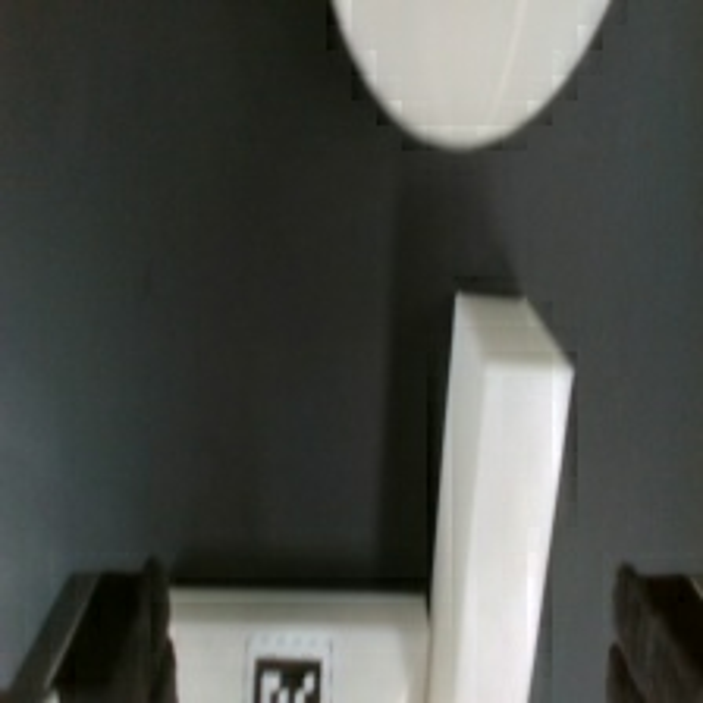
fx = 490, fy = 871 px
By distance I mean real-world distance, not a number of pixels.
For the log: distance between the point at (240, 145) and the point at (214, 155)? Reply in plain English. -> The point at (240, 145) and the point at (214, 155) sit about 0.7 cm from each other.
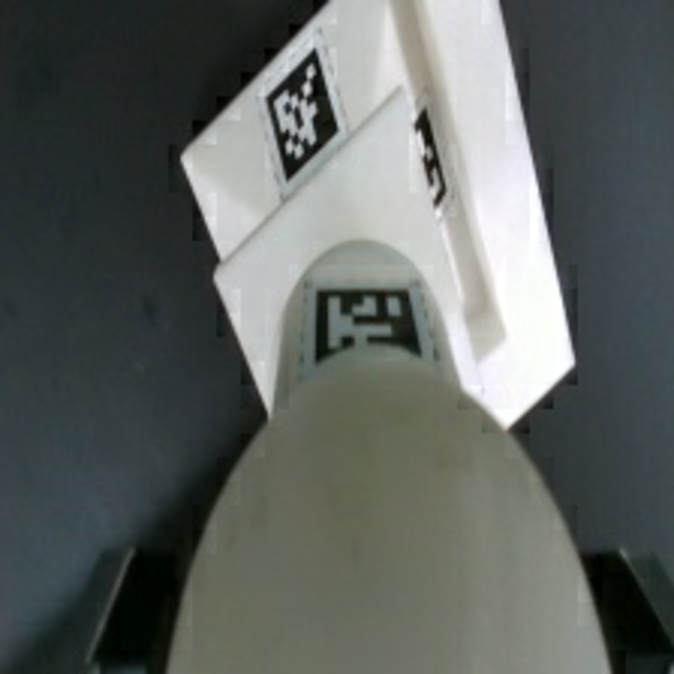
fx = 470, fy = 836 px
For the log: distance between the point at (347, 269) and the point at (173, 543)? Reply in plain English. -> The point at (347, 269) and the point at (173, 543) sit about 14.1 cm from each other.
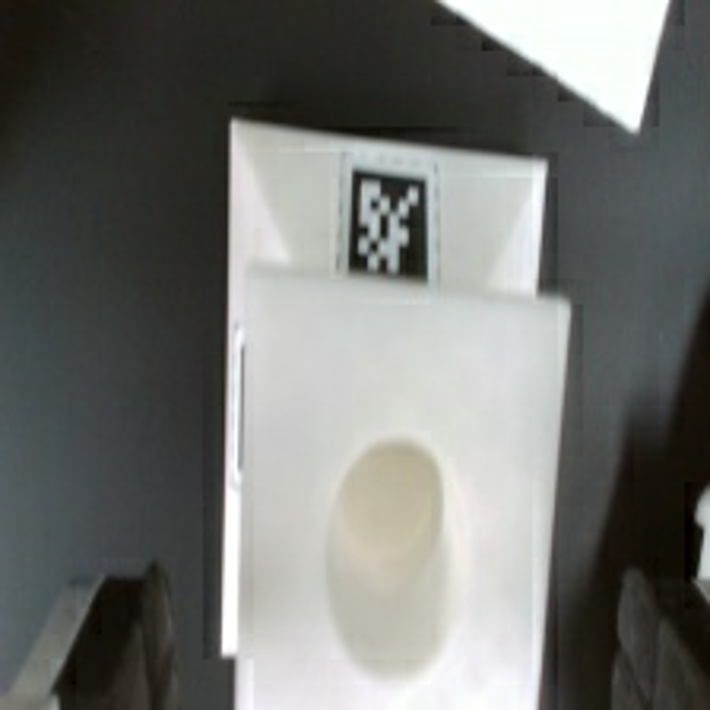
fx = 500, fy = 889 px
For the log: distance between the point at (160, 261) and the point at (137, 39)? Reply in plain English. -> The point at (160, 261) and the point at (137, 39) sit about 3.5 cm from each other.
